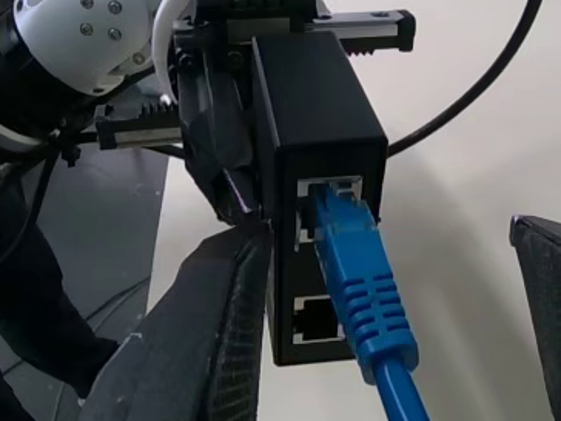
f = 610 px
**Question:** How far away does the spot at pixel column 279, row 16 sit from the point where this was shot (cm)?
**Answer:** 17.4

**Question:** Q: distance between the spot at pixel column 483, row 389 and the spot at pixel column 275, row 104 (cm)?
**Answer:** 15.1

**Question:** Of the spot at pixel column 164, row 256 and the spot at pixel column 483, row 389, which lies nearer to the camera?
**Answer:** spot at pixel column 483, row 389

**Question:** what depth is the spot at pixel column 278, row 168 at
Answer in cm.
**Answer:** 12.1

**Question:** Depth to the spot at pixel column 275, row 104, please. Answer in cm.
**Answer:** 12.9

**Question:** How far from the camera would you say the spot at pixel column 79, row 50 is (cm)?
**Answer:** 26.5

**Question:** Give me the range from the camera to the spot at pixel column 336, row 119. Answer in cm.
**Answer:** 12.5

